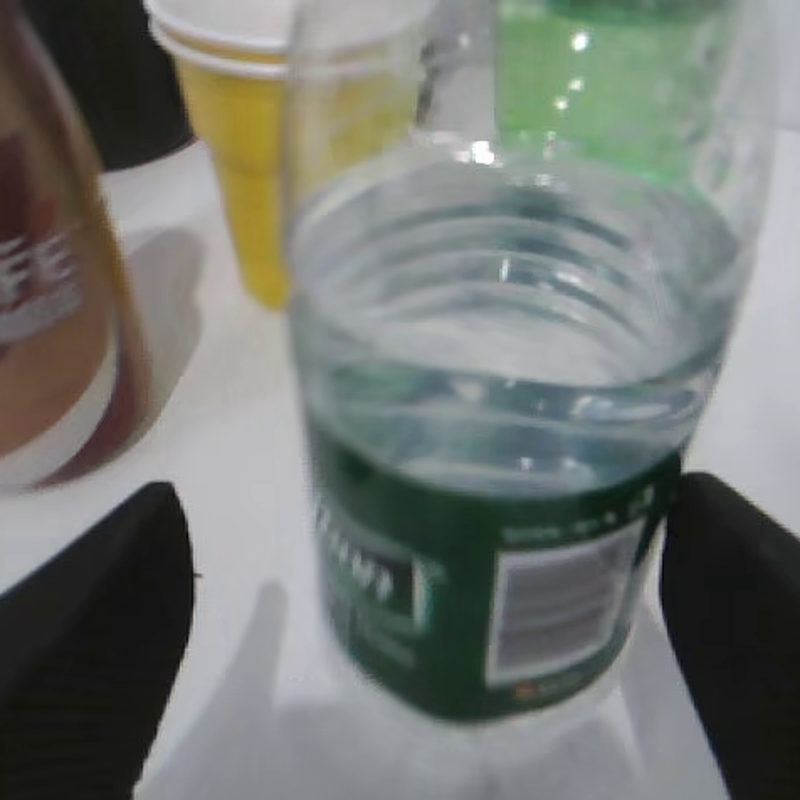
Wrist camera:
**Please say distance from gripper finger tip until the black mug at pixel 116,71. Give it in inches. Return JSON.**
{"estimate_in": 9.1}

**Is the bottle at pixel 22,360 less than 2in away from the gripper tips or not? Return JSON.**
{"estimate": false}

